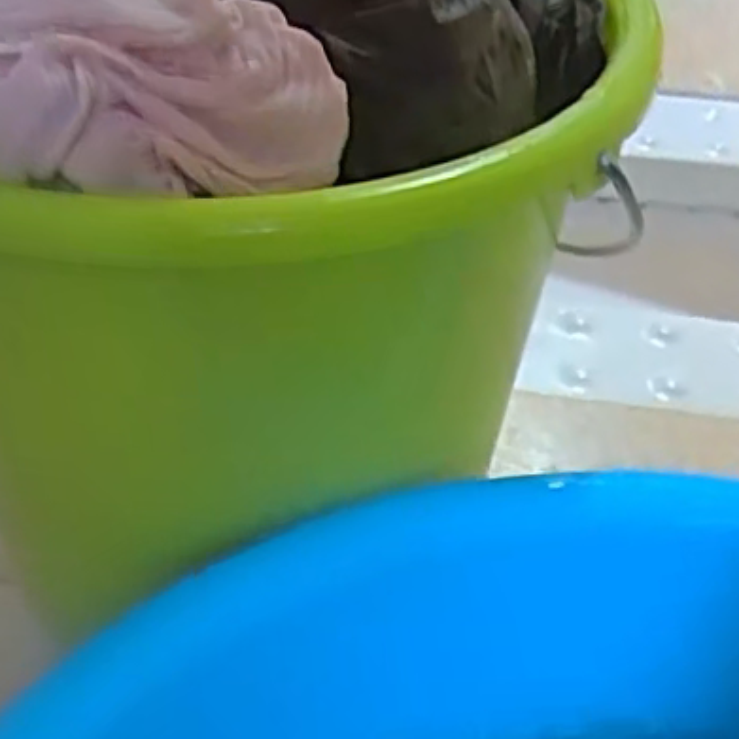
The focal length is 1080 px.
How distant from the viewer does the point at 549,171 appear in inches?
12.60

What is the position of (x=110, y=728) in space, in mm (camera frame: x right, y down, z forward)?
(-80, 111, 326)

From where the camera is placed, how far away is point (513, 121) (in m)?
0.345

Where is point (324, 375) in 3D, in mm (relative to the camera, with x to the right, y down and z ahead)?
(-16, 2, 388)

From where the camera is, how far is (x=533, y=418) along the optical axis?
2.244 ft

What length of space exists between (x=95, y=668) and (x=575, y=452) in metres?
0.414

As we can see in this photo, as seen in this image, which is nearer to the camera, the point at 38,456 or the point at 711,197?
the point at 38,456

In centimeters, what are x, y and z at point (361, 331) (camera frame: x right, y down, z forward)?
(-0.3, -1.3, 37.2)

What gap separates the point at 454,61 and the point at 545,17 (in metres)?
0.115

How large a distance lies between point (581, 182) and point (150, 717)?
0.214 metres

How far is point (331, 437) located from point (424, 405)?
0.038 metres

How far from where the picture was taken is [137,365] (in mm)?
393

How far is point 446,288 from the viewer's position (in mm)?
357

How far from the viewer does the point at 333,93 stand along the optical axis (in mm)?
301

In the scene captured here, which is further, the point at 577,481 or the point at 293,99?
the point at 577,481

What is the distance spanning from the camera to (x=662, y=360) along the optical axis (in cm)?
72.5

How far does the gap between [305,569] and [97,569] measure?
0.144 m

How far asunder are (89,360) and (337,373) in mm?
94

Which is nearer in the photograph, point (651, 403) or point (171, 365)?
point (171, 365)

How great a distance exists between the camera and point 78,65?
10.78 inches

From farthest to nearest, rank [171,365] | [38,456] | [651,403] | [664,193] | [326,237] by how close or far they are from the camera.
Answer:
[664,193] → [651,403] → [38,456] → [171,365] → [326,237]

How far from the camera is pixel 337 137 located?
30.5cm

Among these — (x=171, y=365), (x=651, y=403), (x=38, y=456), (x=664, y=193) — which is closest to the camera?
(x=171, y=365)
